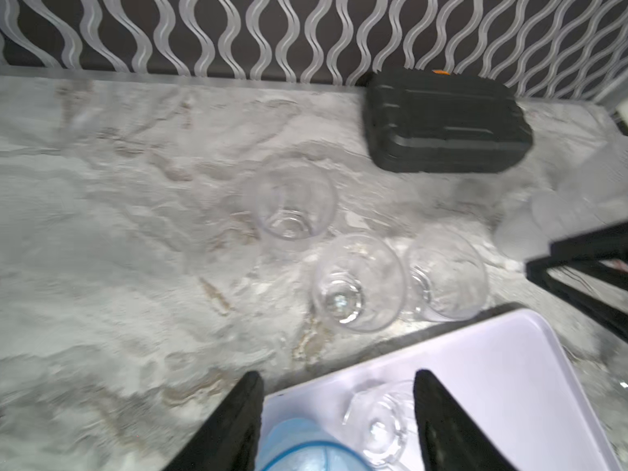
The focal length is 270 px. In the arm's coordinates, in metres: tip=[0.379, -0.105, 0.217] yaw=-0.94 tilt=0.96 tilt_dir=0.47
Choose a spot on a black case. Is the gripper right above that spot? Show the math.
Black case: at (442, 126)
Where the gripper would land: (294, 382)
Error right in the picture ≈ 0.171 m
Error up in the picture ≈ 0.287 m
Picture right, in the arm's axes = (cos(yaw), sin(yaw)) = (cos(-0.94), sin(-0.94)) = (0.590, -0.808)
Picture up, in the arm's axes = (-sin(yaw), cos(yaw)) = (0.808, 0.590)
Move = error right * picture right + error up * picture up = 0.171 * (0.590, -0.808) + 0.287 * (0.808, 0.590) = (0.333, 0.031) m
New position = tip + move = (0.379, -0.105) + (0.333, 0.031) = (0.712, -0.074) m
Length of the move = sqrt(0.333^2 + 0.031^2) = 0.334 m
Lined up (within 0.02 m)? 0.334 >= 0.02, so no
